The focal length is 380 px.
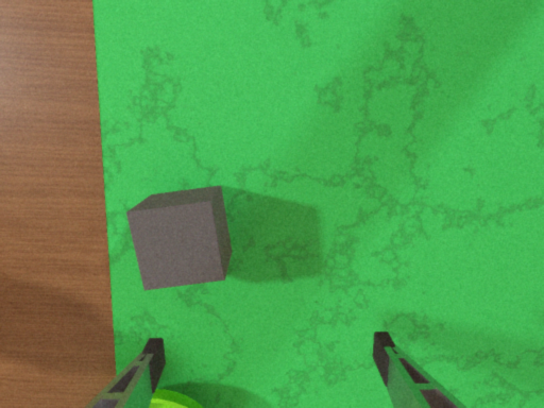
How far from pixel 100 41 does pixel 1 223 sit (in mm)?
131

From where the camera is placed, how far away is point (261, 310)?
0.845 ft

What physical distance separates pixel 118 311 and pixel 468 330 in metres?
0.243

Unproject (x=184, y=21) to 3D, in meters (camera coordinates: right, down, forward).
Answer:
(-0.050, -0.104, 0.214)

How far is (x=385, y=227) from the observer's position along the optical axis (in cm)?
24.5

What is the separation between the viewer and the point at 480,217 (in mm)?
244

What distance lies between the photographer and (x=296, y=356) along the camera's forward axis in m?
0.266

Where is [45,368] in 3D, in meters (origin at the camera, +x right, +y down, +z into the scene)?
(-0.160, 0.116, 0.265)

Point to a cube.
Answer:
(181,237)

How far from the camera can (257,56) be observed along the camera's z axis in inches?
8.62

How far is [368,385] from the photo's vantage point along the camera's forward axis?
27.3 centimetres

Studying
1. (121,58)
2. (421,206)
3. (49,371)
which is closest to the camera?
(121,58)

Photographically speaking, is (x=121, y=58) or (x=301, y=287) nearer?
(x=121, y=58)

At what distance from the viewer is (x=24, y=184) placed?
0.768 ft

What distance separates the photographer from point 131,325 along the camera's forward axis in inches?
10.19

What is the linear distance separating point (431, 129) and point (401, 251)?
0.080 metres

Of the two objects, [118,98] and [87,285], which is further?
[87,285]

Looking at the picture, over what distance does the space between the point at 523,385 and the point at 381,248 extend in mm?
154
